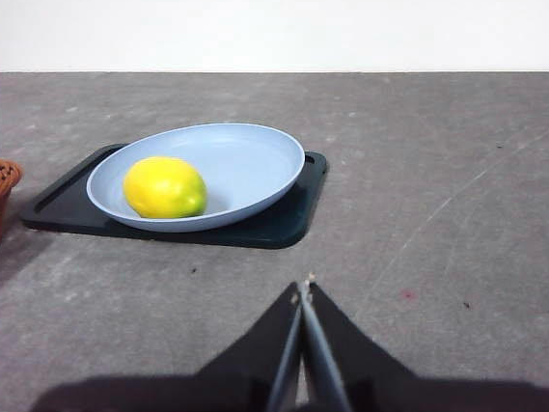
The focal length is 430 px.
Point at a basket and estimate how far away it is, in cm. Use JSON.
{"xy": [4, 174], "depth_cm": 35.1}
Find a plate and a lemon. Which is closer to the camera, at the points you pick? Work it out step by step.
Plate: pixel (249, 164), depth ≈ 45.3 cm
Lemon: pixel (163, 186), depth ≈ 33.7 cm
Depths: 33.7 < 45.3
Closer: lemon
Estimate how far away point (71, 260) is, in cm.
35.2
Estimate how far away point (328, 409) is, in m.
0.086
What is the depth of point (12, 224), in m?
0.403
